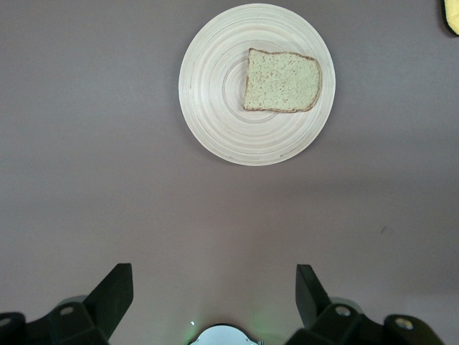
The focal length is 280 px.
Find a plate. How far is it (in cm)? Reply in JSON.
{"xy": [246, 138], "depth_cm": 58.1}
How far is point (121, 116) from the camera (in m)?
0.595
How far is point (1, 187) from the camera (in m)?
0.641
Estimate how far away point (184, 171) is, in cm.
62.1
